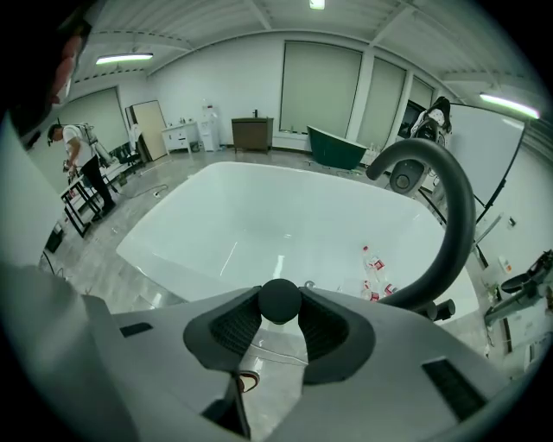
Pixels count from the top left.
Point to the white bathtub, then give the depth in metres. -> <258, 216>, 1.0 m
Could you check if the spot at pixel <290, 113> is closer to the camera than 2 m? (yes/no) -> no
